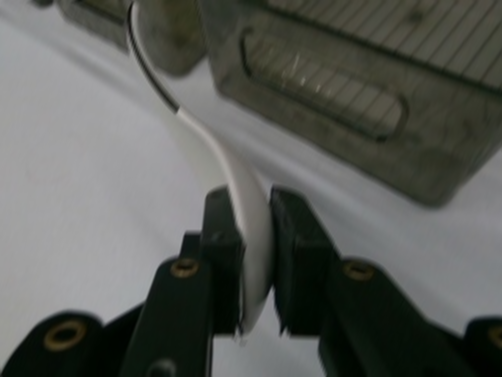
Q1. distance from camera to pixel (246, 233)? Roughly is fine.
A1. 8 centimeters

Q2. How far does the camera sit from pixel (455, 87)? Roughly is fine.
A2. 12 centimeters

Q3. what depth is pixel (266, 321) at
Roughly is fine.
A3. 15 centimeters

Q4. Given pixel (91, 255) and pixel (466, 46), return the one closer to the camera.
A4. pixel (91, 255)

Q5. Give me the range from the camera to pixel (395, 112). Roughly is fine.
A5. 20 centimeters

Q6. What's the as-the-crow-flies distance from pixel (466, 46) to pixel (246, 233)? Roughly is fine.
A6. 22 centimeters

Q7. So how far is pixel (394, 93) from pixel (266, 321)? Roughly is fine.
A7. 11 centimeters

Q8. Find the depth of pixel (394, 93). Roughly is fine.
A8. 14 centimeters

